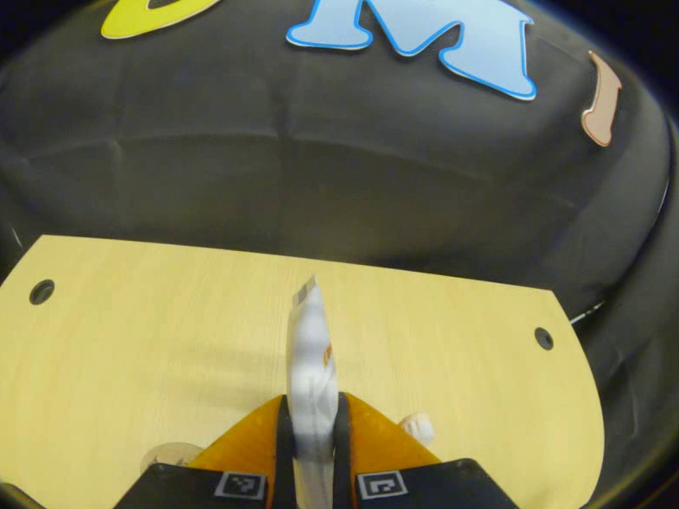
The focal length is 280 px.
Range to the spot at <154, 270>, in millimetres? Around 339 mm.
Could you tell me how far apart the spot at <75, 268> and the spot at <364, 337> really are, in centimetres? They're about 47.8 cm apart.
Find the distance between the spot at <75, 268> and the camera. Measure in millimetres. 292 mm or so.
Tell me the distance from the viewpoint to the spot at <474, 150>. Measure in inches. Depth: 15.1 in.
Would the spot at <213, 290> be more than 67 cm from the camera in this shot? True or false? False.
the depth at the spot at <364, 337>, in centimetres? Approximately 33.0 cm.
